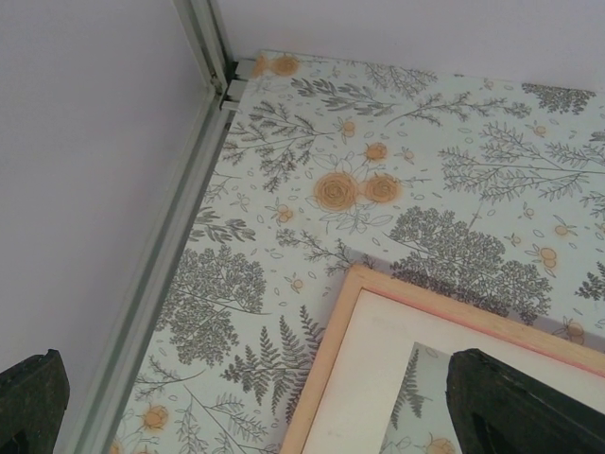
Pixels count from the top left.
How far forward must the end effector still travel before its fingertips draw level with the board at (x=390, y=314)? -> 7.6 inches
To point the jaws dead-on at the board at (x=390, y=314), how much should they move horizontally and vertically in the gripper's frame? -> right by 4.3 inches, down by 5.1 inches
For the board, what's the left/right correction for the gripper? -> right by 4.3 inches
